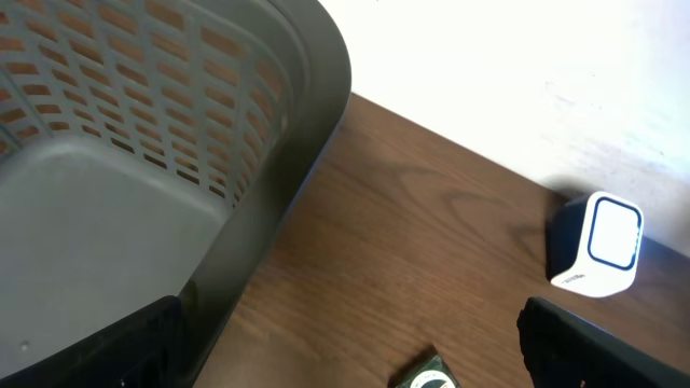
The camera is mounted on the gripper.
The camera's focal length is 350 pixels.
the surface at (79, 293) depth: 33 cm
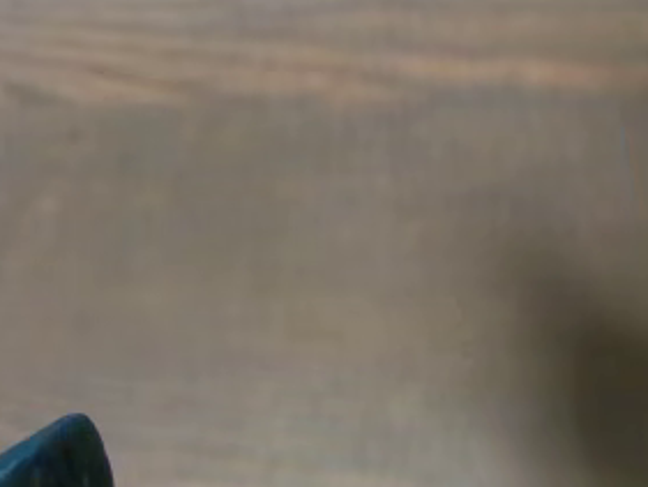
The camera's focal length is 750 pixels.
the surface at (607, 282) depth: 25 cm
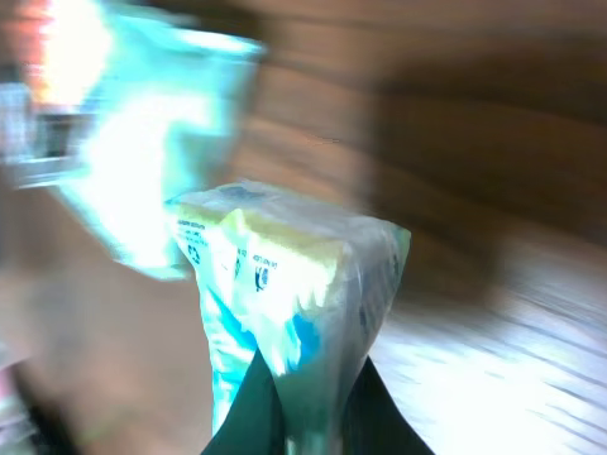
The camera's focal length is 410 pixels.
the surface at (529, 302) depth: 10 cm
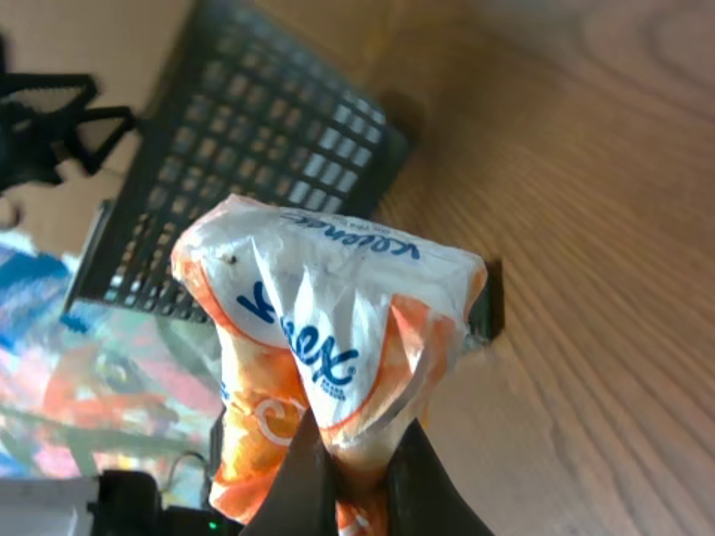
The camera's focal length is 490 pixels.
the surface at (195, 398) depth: 121 cm
